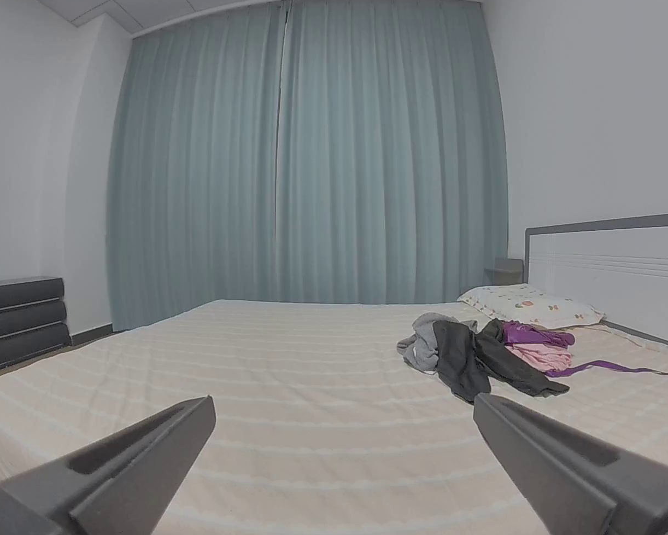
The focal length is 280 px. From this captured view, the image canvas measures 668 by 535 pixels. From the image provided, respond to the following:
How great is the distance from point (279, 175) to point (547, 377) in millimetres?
1914

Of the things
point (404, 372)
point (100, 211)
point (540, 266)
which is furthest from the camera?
point (100, 211)

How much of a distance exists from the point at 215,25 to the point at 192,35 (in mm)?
234

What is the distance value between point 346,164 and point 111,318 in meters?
2.494

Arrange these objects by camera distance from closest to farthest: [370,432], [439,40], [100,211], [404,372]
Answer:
[370,432] < [404,372] < [439,40] < [100,211]

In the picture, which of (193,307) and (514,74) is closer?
(514,74)

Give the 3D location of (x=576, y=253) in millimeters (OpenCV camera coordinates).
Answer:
(1160, -64, 1088)

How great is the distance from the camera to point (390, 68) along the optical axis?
72.08 inches

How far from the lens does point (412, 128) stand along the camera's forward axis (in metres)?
1.853

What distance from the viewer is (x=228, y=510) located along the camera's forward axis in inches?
11.13

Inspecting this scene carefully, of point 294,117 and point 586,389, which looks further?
point 294,117

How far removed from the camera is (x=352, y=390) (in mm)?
623

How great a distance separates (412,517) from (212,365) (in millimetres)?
647

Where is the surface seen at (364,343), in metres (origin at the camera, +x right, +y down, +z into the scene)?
(0.105, 0.262, 0.950)

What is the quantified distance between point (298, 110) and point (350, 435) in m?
2.082

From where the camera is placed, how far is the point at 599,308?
916 mm

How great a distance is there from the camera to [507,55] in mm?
1540

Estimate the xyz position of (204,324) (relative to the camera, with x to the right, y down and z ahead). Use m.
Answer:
(-0.562, 0.247, 1.155)

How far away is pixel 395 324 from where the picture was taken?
120.6 cm

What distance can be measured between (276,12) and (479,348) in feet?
9.212

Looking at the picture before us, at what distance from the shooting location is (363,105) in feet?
6.145

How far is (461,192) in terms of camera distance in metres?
1.866
